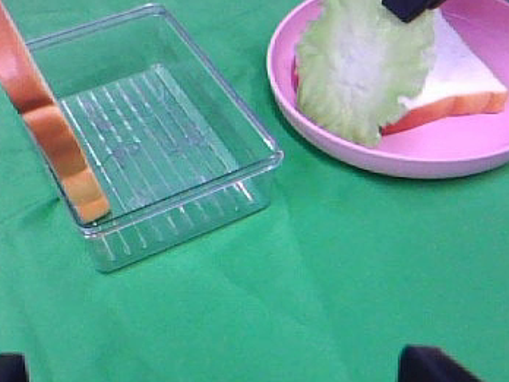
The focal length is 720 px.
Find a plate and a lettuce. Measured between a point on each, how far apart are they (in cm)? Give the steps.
Plate: pixel (454, 147), depth: about 49.6 cm
Lettuce: pixel (363, 60), depth: about 48.2 cm
Gap in the image plane: about 8.6 cm
Depth gap = 49.6 - 48.2 = 1.4 cm
Straight-line distance = sqrt(gap in the image plane^2 + depth gap^2) = sqrt(8.6^2 + 1.4^2) = 8.7 cm
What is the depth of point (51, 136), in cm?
41.0
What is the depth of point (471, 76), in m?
0.511
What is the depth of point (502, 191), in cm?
47.4
